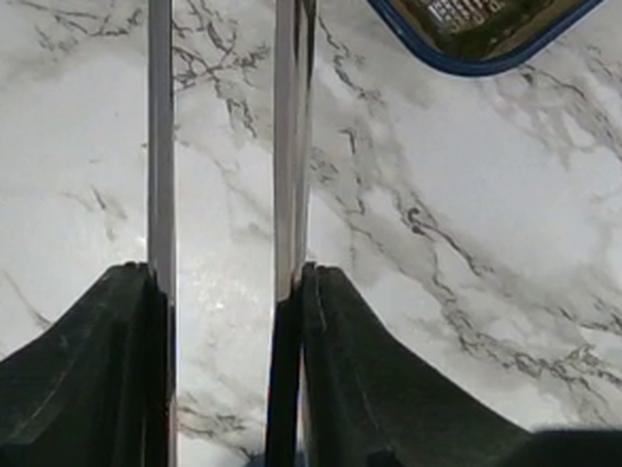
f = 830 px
In this photo, of the spot at pixel [88, 68] and the spot at pixel [77, 340], the one closer to the camera is the spot at pixel [77, 340].
In this image, the spot at pixel [461, 366] is behind the spot at pixel [100, 448] by roughly 19.5 cm.
The range from the camera to the spot at pixel [234, 317] is 28.6 cm.
In camera coordinates, the spot at pixel [582, 395] has a depth of 28.1 cm.
The camera sees the spot at pixel [512, 75] at a depth of 26.0 cm.
The distance of the spot at pixel [234, 317] from the spot at pixel [100, 448] is about 19.9 cm.
